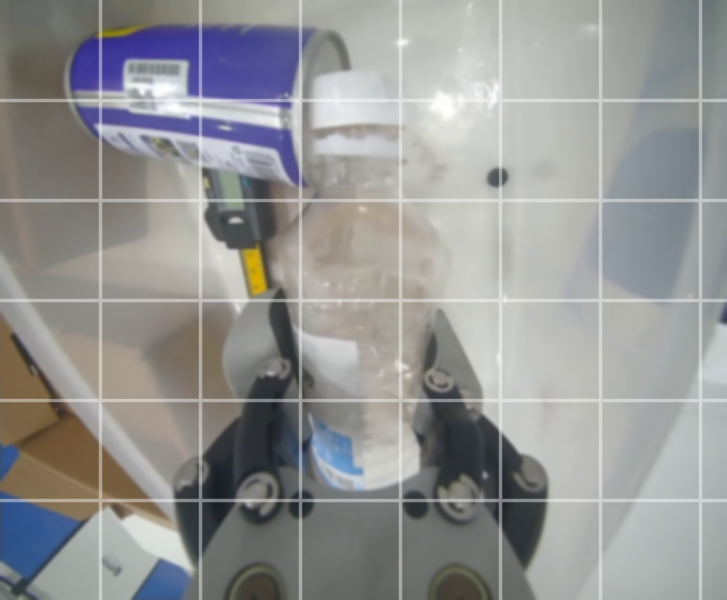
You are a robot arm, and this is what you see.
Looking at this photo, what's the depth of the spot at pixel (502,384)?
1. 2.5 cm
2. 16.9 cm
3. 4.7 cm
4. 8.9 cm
2
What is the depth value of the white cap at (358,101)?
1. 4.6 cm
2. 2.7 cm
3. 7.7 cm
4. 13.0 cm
3
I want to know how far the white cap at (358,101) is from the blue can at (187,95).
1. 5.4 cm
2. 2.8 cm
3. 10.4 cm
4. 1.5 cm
1
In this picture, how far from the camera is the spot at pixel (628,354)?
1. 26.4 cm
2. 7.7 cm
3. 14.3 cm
3
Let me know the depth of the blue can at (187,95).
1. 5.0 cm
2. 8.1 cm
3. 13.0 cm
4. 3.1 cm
2
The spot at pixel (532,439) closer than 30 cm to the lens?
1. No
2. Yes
2
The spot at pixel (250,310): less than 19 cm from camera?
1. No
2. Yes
2
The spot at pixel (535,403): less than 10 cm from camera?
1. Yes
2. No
2
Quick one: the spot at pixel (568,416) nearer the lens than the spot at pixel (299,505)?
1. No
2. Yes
1
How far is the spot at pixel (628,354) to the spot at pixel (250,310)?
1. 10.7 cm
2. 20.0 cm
2
